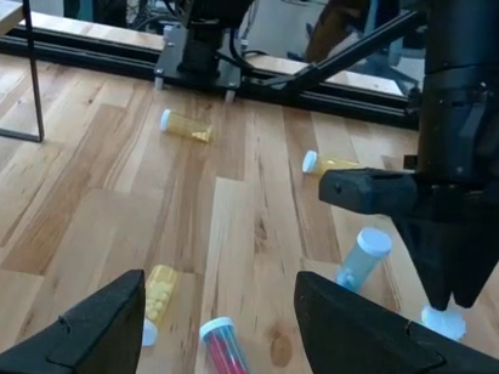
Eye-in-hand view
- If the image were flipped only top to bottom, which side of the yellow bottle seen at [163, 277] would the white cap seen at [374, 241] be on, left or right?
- Right.
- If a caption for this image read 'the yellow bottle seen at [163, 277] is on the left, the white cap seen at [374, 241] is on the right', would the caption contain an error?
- No.
